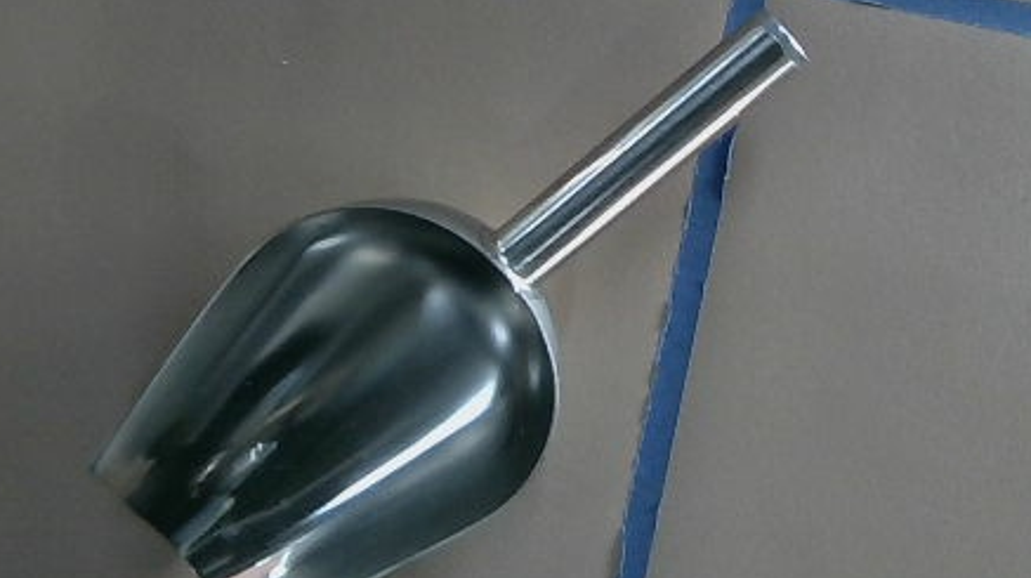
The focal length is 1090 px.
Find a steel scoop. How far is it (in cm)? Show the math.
Position in the image: (355, 399)
Edge pixels: (185, 556), (769, 17)
Apparent size = √((769 - 185)² + (556 - 17)²) = 795 px
True size ≈ 23.0 cm
Distance from the camera = focal length × true size / apparent size = 1090 × 23.0 / 795 = 31.5 cm
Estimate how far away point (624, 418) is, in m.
0.336
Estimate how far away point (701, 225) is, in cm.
33.3
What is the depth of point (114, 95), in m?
0.330
